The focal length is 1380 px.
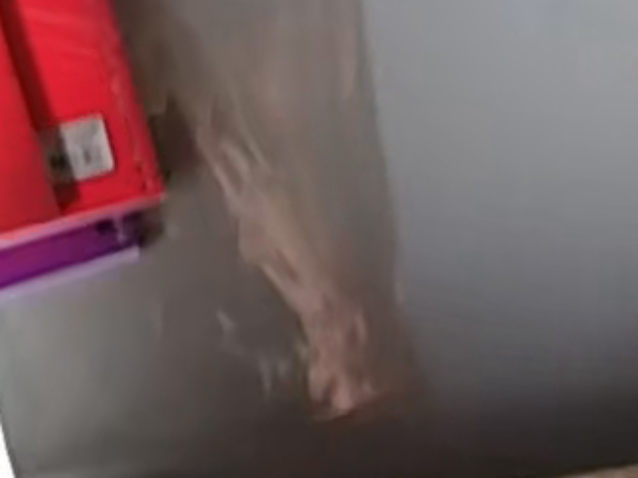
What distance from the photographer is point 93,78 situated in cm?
48.9

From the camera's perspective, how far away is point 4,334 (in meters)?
0.496

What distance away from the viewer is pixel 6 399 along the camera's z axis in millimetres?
493

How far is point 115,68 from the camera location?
1.615ft

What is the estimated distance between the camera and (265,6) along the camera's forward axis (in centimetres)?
53.0

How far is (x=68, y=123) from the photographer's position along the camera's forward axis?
487 millimetres

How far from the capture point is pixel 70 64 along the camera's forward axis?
48.8 centimetres

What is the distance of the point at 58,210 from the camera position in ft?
1.597
